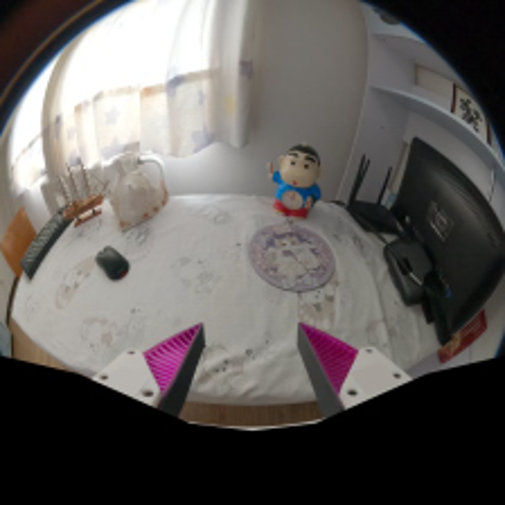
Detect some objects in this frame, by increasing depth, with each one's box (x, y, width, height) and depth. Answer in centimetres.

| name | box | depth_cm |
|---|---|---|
| black computer mouse | [95, 246, 34, 34] | 38.7 |
| white cloth-covered pitcher | [108, 153, 61, 77] | 46.9 |
| round purple placemat | [248, 223, 86, 68] | 49.4 |
| cartoon boy figurine | [268, 144, 54, 75] | 53.2 |

